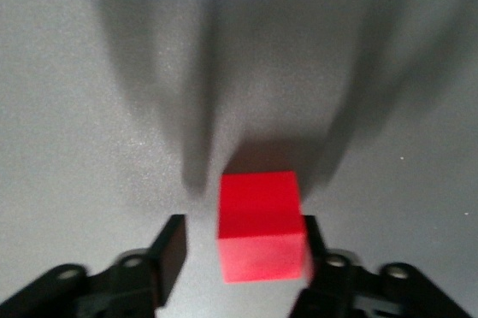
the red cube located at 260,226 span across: 3.4 centimetres
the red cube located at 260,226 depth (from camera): 13.1 centimetres
